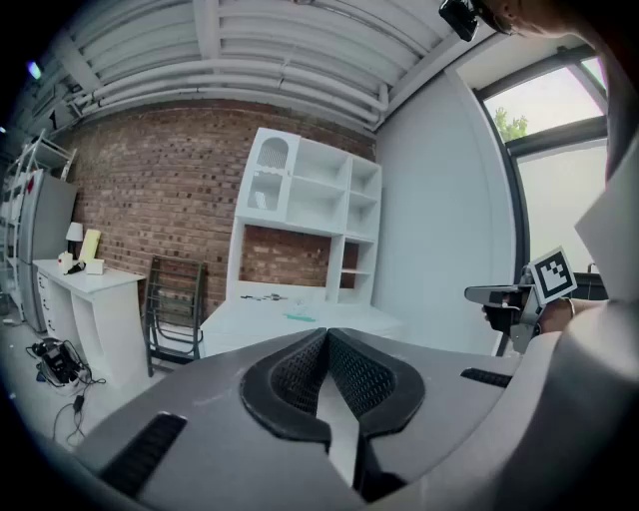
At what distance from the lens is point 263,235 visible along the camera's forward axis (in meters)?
1.154

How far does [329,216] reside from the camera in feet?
4.100

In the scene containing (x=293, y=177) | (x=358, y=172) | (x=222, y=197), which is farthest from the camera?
(x=358, y=172)

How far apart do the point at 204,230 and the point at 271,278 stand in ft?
2.201

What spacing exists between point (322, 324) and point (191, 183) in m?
1.447

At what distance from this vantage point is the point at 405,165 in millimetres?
1073

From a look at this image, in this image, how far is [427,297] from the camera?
2.713 feet

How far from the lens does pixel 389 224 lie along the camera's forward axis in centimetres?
123.5

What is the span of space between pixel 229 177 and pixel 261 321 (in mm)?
1138

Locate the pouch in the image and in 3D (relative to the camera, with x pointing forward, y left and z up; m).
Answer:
[300,317], at (0.724, 0.118, -0.309)

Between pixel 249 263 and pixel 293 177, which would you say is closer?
pixel 293 177

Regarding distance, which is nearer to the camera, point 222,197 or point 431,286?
point 431,286

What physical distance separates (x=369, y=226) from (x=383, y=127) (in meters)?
1.265

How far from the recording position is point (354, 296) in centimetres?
127.6

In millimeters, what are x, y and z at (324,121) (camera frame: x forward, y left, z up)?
(1277, -14, 1423)

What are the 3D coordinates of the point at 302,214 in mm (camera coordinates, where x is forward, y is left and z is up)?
(1171, 171, 338)

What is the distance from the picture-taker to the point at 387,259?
1219 millimetres

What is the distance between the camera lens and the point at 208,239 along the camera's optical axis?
1019 millimetres
